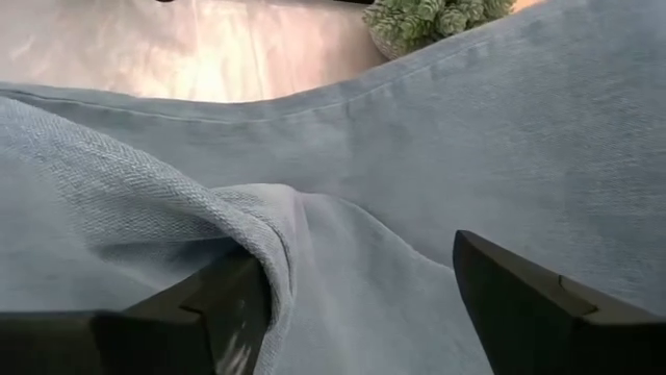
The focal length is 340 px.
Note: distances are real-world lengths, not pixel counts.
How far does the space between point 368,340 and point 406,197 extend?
11.0 cm

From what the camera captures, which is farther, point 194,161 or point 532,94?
point 194,161

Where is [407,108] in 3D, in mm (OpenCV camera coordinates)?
(50, -56, 238)

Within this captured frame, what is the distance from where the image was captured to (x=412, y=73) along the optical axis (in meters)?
0.23

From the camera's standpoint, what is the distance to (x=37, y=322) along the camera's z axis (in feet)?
0.12

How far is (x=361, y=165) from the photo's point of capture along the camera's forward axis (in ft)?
0.87

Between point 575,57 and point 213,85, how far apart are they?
27.7cm

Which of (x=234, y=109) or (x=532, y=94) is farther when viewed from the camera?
(x=234, y=109)

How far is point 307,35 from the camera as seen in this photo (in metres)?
0.36

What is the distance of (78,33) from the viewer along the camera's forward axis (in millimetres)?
286

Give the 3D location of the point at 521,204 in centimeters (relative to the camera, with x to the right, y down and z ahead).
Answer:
(11.0, 1.0, 20.1)

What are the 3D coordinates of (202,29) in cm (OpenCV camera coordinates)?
(-13.0, -15.3, 32.4)

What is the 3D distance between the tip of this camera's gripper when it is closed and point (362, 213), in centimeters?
15.9

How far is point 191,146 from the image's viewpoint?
0.905 feet

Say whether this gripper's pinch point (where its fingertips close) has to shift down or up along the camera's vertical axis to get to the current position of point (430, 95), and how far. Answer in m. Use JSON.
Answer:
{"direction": "up", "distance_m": 0.081}

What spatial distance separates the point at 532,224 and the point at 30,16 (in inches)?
16.18

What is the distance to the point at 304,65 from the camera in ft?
1.15

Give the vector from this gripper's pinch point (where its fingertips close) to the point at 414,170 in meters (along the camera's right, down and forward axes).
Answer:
(0.045, -0.031, 0.131)

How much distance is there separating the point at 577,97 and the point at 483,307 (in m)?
0.15

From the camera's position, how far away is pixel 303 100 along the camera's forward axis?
0.28 metres

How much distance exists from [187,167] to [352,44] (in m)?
0.23

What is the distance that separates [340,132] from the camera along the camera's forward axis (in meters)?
0.27

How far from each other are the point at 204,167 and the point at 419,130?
171mm

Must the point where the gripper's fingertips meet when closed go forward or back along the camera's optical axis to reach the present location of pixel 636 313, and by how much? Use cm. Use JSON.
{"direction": "back", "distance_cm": 4.9}
